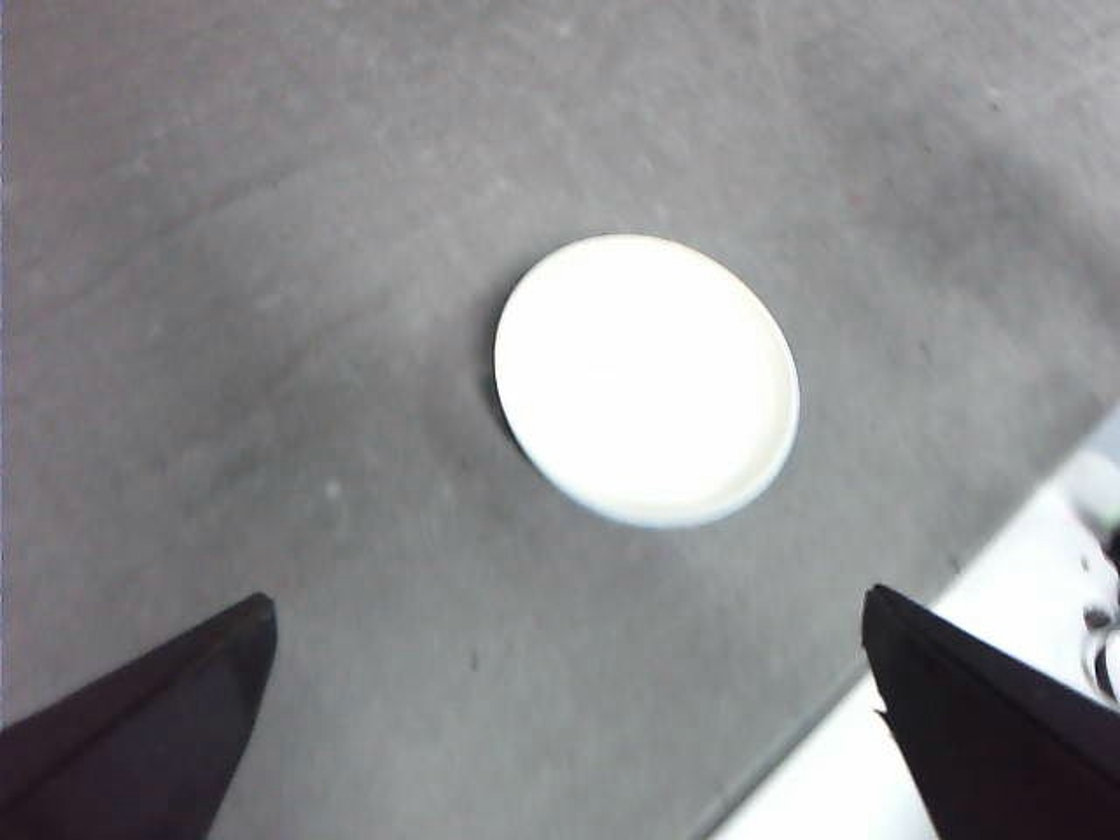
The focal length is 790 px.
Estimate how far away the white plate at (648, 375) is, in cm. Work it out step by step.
Real size ≈ 20.2 cm
Edges: (533, 268), (758, 493)
Apparent size = sqrt((758 - 533)^2 + (493 - 268)^2) = 318 px
Depth = focal length * real size / apparent size = 790 * 20.2 / 318 = 50.2 cm
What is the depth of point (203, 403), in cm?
48.9
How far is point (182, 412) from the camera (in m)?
0.485
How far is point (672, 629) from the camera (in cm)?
48.4
